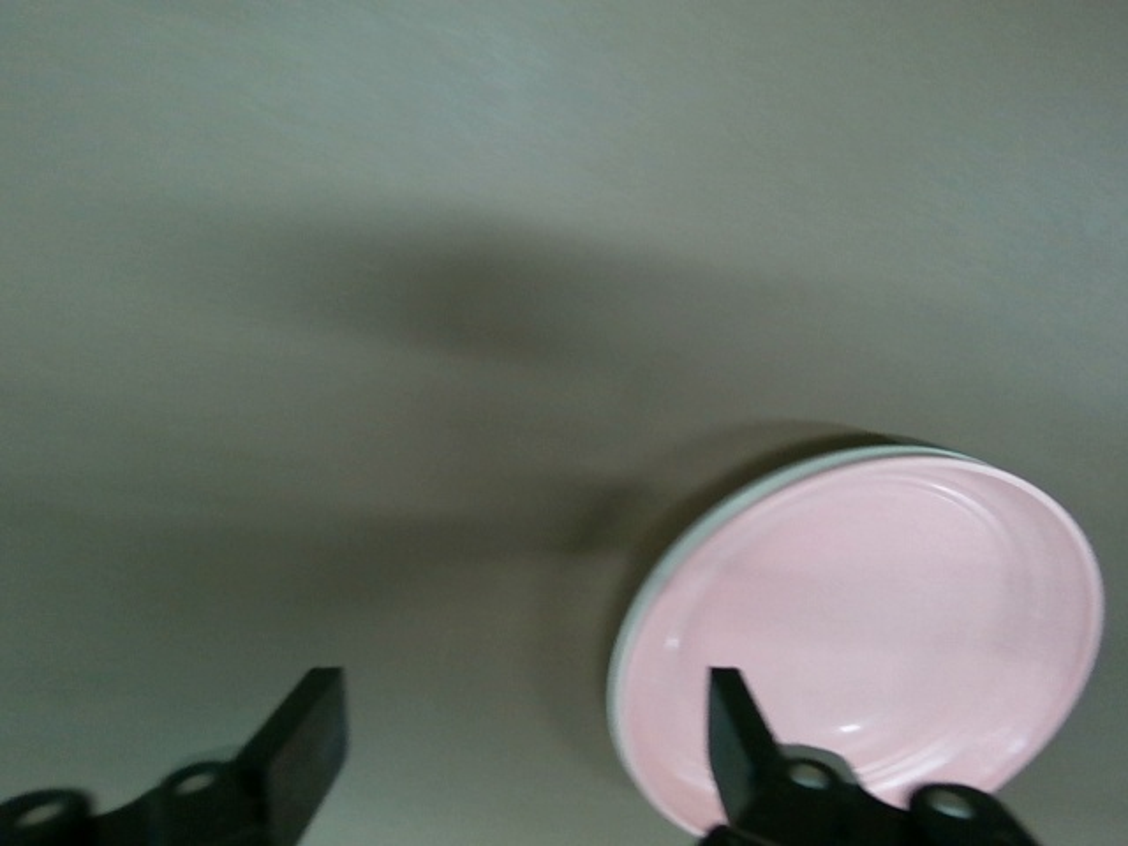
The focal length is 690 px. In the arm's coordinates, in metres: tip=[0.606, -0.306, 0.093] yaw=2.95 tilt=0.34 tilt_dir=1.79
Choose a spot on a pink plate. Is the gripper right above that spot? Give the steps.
Pink plate: pixel (899, 598)
Spot straight below the gripper: (502, 493)
Gap right in the image ≈ 0.160 m
Gap up in the image ≈ -0.056 m
Image right, in the arm's axes = (cos(yaw), sin(yaw)) = (cos(2.95), sin(2.95)) = (-0.982, 0.190)
Image up, in the arm's axes = (-sin(yaw), cos(yaw)) = (-0.190, -0.982)
Move = gap right × image right + gap up × image up = 0.160 × (-0.982, 0.190) + (-0.056) × (-0.190, -0.982) = (-0.146, 0.085) m
Target = tip + move = (0.606, -0.306) + (-0.146, 0.085) = (0.460, -0.221) m
Distance to move = √((-0.146)² + 0.085²) = 0.169 m
Lined up (within 0.02 m)? 0.169 ≥ 0.02, so no
